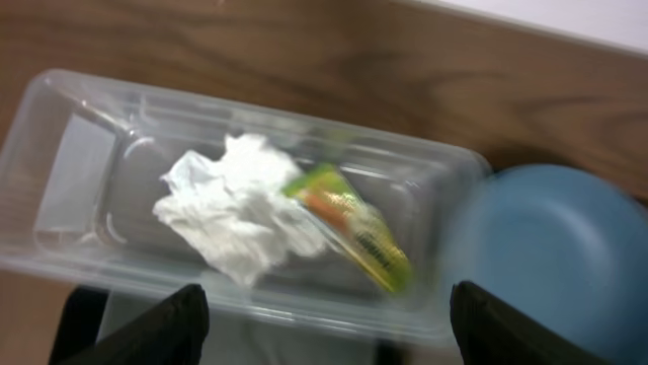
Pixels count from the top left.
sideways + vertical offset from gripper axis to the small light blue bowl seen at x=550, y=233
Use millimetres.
225 millimetres right / 118 millimetres down.

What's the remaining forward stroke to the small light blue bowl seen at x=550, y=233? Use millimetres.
202 millimetres.

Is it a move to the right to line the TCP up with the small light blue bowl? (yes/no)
Yes.

